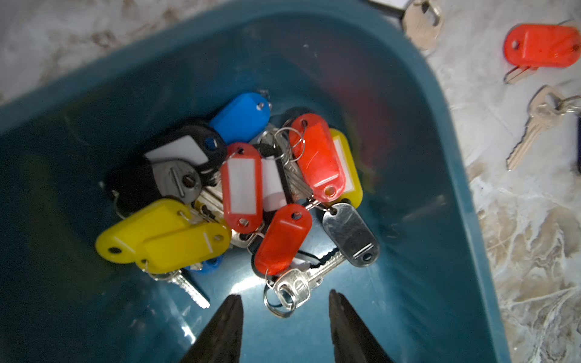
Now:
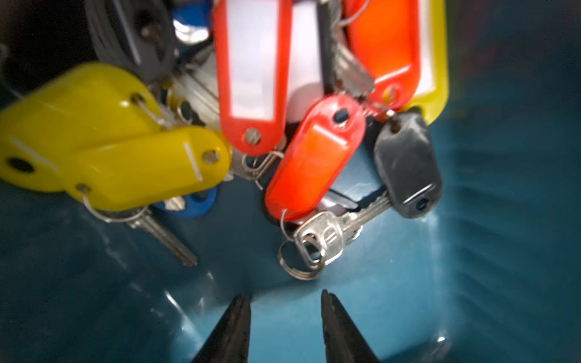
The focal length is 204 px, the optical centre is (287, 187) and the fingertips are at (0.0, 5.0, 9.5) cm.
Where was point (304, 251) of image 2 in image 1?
[281, 297]
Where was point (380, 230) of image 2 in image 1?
[340, 276]
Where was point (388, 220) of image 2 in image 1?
[345, 268]
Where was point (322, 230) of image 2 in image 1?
[292, 281]
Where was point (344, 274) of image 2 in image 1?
[316, 311]
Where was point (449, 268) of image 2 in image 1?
[396, 304]
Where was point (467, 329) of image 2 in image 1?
[421, 357]
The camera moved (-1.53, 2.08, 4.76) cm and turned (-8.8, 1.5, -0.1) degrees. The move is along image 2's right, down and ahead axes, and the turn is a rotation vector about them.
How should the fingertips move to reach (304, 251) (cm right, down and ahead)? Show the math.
Same point in image 1: (281, 297)
Lens distortion: small
Corrected for the turn = (281, 297) rotated by (8.8, -1.5, 0.1) degrees = (276, 259)
Disparity in x = 276 - 304 = -28 px
Pixels from centre = 276 - 287 = -11 px
Depth = (focal length * move right - pixels from centre * move ahead) / disparity = (204 * (-1.53) - (-11) * 4.76) / (-28) = (-312.12 - (-52.36)) / (-28) = -259.76 / (-28) = 9.3 cm
Right of the camera ~ 0.8 cm
Down from the camera ~ 2.7 cm
Offset = (right, down, depth) - fingertips = (0.8, 2.7, 9.3) - (0.0, 5.0, 9.5) = (0.8, -2.3, -0.2) cm
Is that point where the fingertips would close? no
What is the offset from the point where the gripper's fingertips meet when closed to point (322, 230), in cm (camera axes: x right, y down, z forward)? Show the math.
Same point in image 1: (292, 281)
Lens distortion: small
Corrected for the turn = (292, 281) rotated by (8.8, -1.5, 0.1) degrees = (286, 245)
Disparity in x = 286 - 322 = -36 px
Pixels from centre = 286 - 287 = -1 px
Depth = (focal length * move right - pixels from centre * move ahead) / disparity = (204 * (-1.53) - (-1) * 4.76) / (-36) = (-312.12 - (-4.76)) / (-36) = -307.36 / (-36) = 8.5 cm
Right of the camera ~ 1.4 cm
Down from the camera ~ 1.6 cm
Offset = (right, down, depth) - fingertips = (1.4, 1.6, 8.5) - (0.0, 5.0, 9.5) = (1.4, -3.4, -1.0) cm
Is that point where the fingertips would close? no
